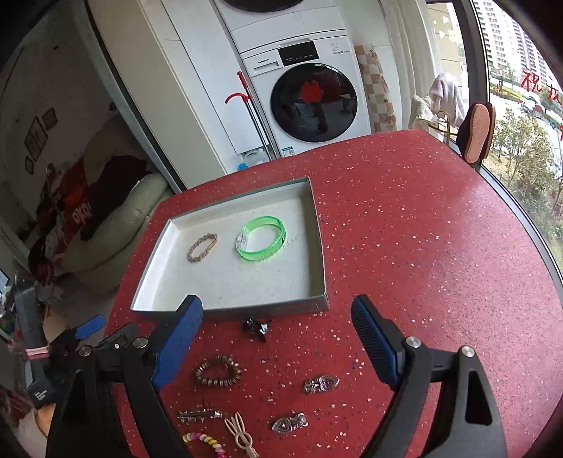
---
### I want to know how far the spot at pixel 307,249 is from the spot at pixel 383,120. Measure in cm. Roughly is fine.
127 cm.

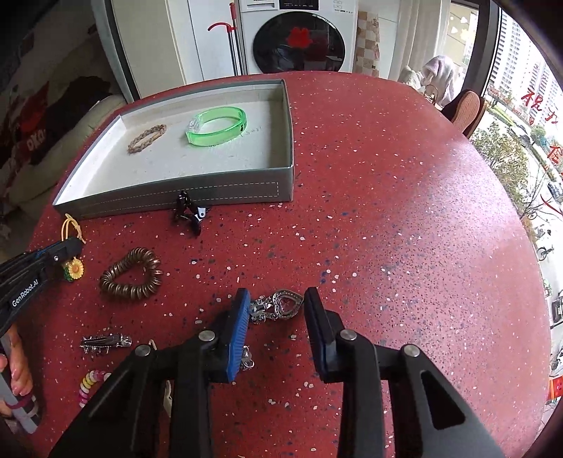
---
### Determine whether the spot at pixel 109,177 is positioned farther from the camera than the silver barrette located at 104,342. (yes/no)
Yes.

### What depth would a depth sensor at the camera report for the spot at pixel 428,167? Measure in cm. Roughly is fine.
19 cm.

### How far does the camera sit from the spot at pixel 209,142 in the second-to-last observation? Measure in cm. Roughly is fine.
93 cm.

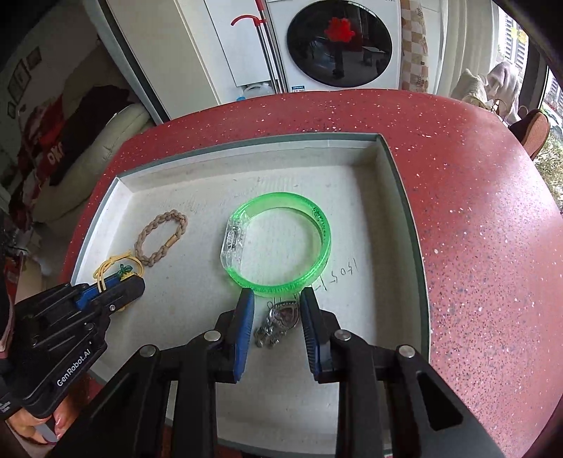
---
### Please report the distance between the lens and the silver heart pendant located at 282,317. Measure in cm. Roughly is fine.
12 cm.

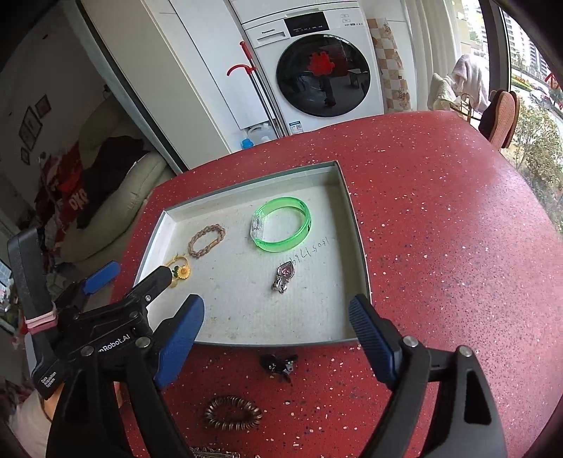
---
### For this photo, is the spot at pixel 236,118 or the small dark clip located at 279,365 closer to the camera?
The small dark clip located at 279,365.

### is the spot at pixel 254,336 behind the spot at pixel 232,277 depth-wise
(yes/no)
No.

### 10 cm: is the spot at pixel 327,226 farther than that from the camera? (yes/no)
Yes.

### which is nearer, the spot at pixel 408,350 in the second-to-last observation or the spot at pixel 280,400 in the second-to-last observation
The spot at pixel 408,350 in the second-to-last observation.

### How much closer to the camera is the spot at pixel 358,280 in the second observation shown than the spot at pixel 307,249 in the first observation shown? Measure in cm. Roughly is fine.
14 cm.

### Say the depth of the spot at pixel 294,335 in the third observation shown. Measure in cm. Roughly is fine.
12 cm.

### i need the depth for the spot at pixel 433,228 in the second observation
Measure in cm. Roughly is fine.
15 cm.

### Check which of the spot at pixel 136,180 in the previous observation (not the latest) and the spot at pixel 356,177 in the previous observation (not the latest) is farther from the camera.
The spot at pixel 136,180 in the previous observation (not the latest).

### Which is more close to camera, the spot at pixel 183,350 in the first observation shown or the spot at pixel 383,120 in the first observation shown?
The spot at pixel 183,350 in the first observation shown.

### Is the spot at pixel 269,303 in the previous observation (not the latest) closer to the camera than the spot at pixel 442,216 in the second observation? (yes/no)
Yes.

